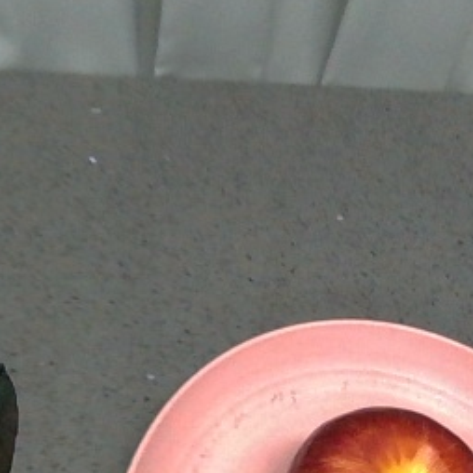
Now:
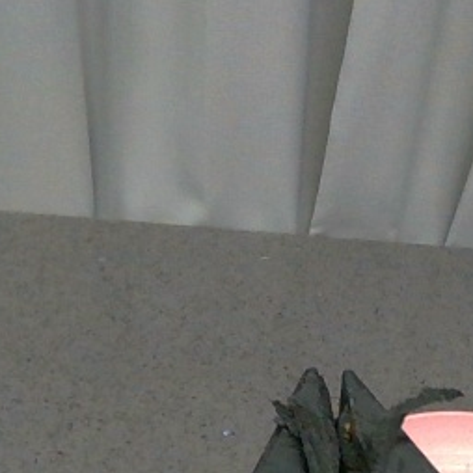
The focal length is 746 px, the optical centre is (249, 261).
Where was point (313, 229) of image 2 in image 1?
[159, 69]
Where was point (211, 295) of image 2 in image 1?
[25, 167]
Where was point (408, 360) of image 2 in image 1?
[275, 242]
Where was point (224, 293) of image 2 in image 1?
[42, 163]
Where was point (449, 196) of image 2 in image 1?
[325, 23]
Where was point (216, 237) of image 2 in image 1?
[34, 84]
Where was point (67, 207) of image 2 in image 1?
out of view
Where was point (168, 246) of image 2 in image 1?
out of view
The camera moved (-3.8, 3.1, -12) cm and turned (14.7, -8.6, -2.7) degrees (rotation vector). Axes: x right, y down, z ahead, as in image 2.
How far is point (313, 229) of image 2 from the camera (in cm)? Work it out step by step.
Match in image 1: (159, 69)
Lens distortion: small
Corrected for the turn = (159, 69) rotated by (-14.7, 8.6, 2.7) degrees = (277, 264)
Parallax in x = 277 - 313 = -36 px
Pixels from centre = 277 - 249 = 28 px
Depth = (focal length × move right - pixels from centre × move ahead) / parallax = (746 × (-3.8) - 28 × (-12)) / (-36) = (-2834.8 - (-336)) / (-36) = -2498.8 / (-36) = 69.4 cm
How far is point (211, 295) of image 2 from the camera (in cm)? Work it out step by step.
Match in image 1: (25, 167)
Lens distortion: small
Corrected for the turn = (25, 167) rotated by (-14.7, 8.6, 2.7) degrees = (143, 352)
Parallax in x = 143 - 211 = -68 px
Pixels from centre = 143 - 249 = -106 px
Depth = (focal length × move right - pixels from centre × move ahead) / parallax = (746 × (-3.8) - (-106) × (-12)) / (-68) = (-2834.8 - 1272) / (-68) = -4106.8 / (-68) = 60.4 cm
